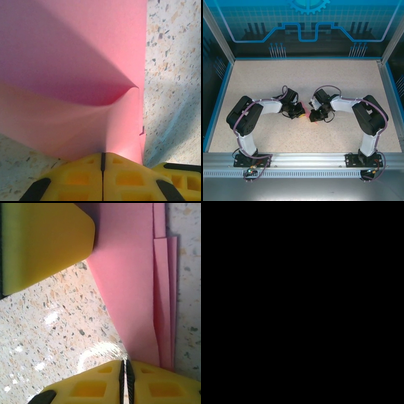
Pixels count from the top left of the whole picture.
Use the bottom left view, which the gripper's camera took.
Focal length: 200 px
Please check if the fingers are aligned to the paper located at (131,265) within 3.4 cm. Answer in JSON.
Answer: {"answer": false}
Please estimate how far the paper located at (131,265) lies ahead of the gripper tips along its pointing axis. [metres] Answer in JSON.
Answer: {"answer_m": 0.006}
